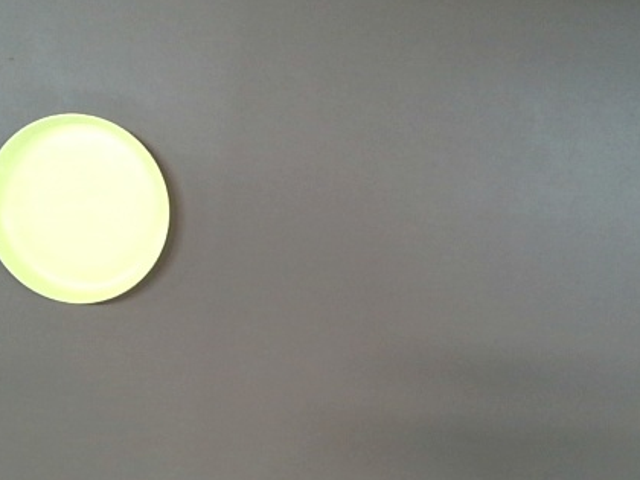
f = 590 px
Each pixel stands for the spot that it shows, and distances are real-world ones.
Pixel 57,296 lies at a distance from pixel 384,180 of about 35.0cm.
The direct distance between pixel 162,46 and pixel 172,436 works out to 39.7cm.
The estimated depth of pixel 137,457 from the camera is 60.0cm.
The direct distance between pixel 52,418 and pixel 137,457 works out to 10.1cm.
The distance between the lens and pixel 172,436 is 60.1cm.
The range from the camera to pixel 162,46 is 57.4cm.
